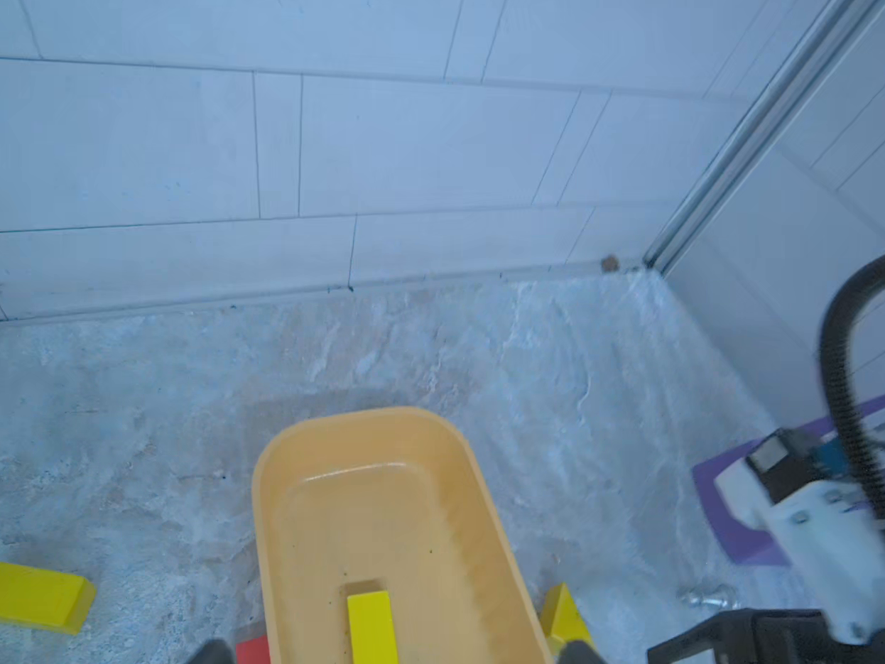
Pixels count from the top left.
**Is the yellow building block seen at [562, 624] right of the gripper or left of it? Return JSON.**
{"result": "right"}

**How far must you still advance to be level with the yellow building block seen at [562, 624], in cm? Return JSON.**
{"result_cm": 16.7}

